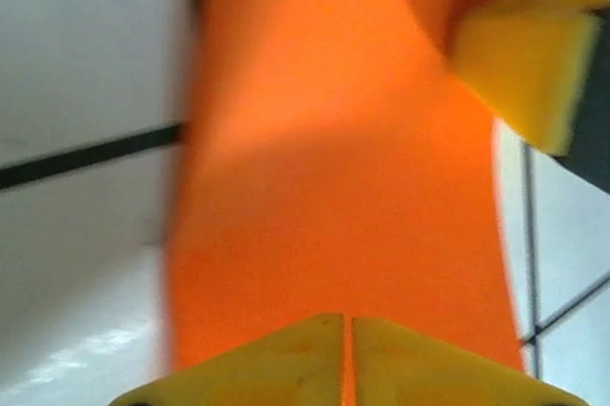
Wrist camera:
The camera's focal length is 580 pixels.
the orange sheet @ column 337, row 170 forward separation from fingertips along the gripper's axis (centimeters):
5
